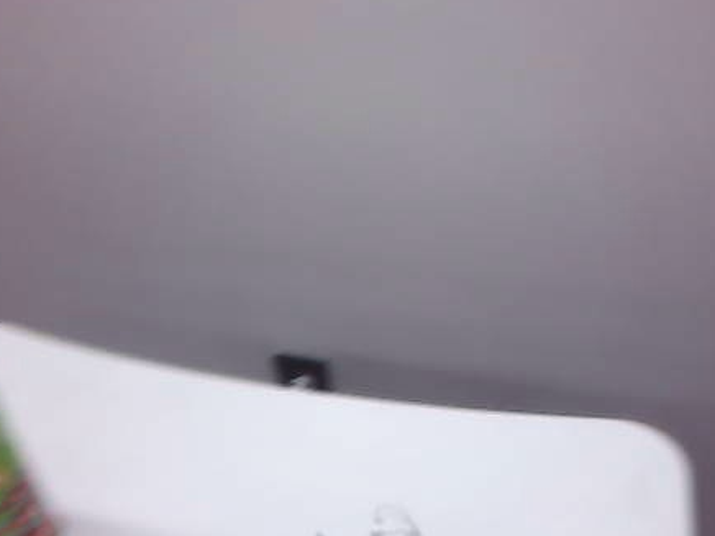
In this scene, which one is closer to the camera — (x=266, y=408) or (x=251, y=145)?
(x=266, y=408)

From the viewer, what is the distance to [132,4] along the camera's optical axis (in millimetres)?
911

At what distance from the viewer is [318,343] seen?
1109mm

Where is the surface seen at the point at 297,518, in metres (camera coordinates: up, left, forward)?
(-0.187, 0.044, 0.560)

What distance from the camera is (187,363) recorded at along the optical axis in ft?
4.042

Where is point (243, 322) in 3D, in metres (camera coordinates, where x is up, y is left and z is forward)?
(-0.082, 0.172, 1.139)

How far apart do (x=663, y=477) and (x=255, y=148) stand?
0.628 meters

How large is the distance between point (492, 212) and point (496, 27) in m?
0.220

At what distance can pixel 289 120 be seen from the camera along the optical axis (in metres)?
0.923

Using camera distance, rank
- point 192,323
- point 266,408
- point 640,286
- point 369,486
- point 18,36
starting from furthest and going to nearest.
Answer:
point 192,323 > point 18,36 > point 640,286 > point 266,408 > point 369,486

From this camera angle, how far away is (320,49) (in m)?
0.858

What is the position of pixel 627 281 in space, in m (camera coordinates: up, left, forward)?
(-0.016, -0.324, 0.878)

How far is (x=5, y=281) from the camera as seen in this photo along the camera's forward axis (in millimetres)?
1272

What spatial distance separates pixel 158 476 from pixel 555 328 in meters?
0.544

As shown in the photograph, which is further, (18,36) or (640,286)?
(18,36)

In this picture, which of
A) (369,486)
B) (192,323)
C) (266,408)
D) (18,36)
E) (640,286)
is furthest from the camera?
(192,323)

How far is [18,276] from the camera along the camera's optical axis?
125.5 centimetres

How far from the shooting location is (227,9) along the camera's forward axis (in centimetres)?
87.1

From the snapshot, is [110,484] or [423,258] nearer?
[110,484]

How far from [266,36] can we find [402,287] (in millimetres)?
360

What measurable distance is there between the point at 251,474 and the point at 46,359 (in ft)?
0.919

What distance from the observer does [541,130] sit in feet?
2.685

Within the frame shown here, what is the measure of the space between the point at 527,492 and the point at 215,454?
255 mm
